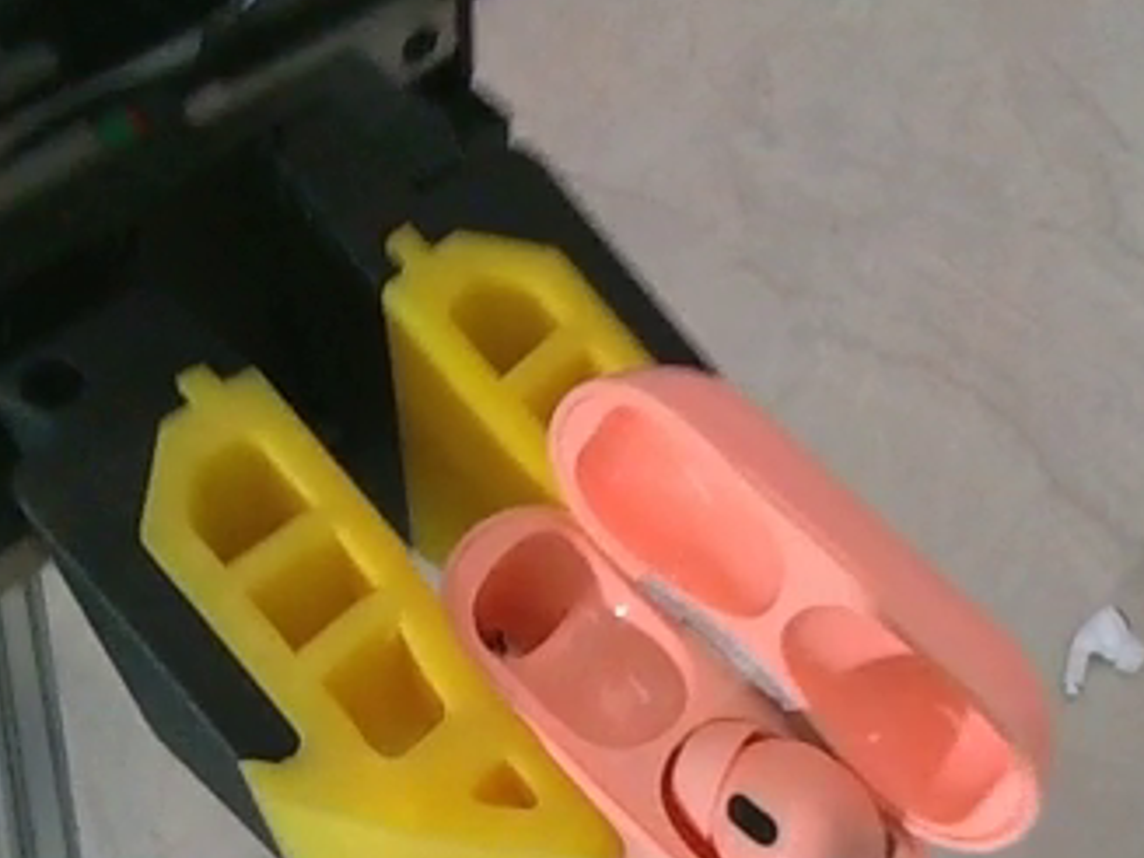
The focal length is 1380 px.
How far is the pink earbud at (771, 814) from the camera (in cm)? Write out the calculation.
True size ≈ 1.5 cm
Endpoints: (717, 854), (842, 763)
Apparent size = sqrt((842 - 717)^2 + (854 - 763)^2) = 155 px
Depth = focal length * true size / apparent size = 1380 * 1.5 / 155 = 13.4 cm
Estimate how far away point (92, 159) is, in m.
0.143
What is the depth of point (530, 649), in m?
0.147
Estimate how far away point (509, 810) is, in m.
0.135
